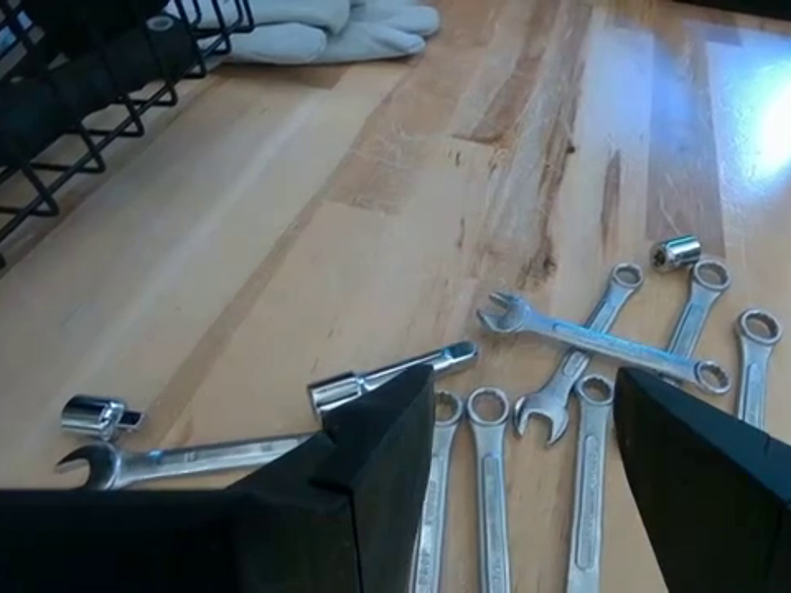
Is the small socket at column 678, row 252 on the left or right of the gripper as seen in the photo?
right
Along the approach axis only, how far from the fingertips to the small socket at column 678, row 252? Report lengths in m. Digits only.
0.169
